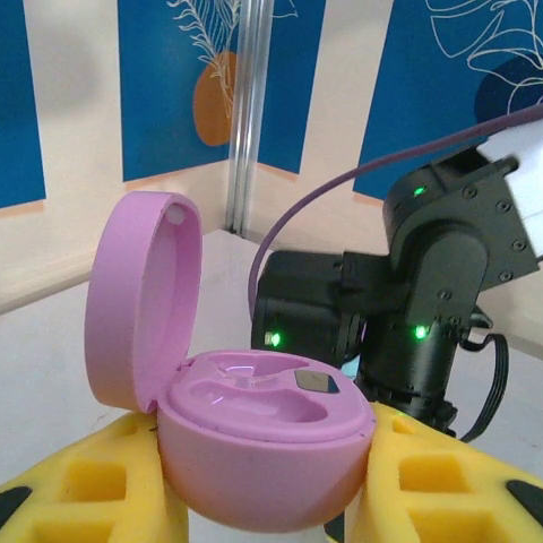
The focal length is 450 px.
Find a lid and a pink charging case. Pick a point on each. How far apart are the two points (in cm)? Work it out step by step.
Lid: at (120, 319), depth ~ 6.3 cm
Pink charging case: at (266, 432), depth ~ 6.4 cm
Gap across the image ~ 2.6 cm
Depth gap = 6.4 - 6.3 = 0.1 cm
Total distance = sqrt(gap across the image**2 + depth gap**2) = sqrt(2.6**2 + 0.1**2) = 2.6 cm
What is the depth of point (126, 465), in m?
0.067
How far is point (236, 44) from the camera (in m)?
0.776
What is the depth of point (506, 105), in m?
0.601
